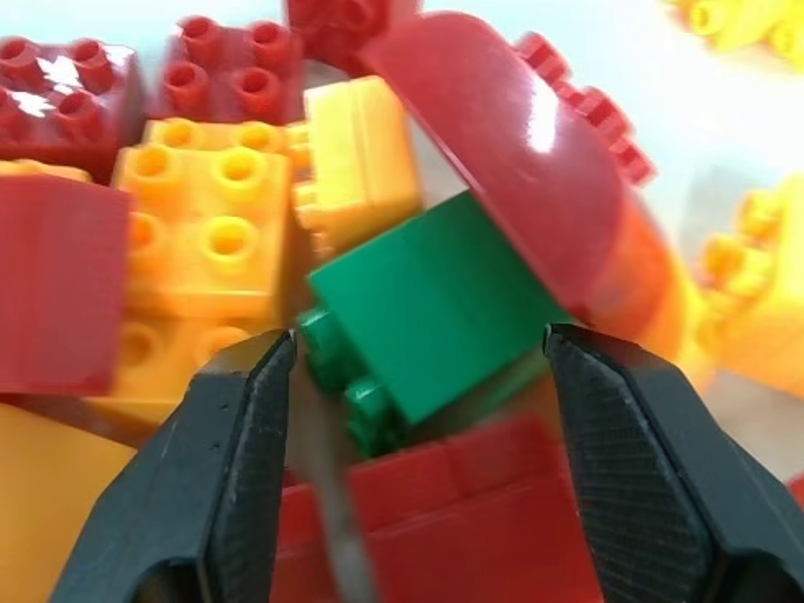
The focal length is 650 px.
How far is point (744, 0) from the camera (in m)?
0.174
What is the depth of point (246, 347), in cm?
8.3
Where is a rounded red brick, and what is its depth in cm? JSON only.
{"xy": [532, 166], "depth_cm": 8.5}
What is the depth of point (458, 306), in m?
0.106
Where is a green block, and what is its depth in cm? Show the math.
Location: (442, 314)
Edges: (365, 243), (469, 388)
Size in the image = sqrt((469 - 365)^2 + (388 - 243)^2) = 178 px
True size ≈ 3.1 cm
Depth = focal length * true size / size in the image = 650 * 3.1 / 178 = 11.3 cm
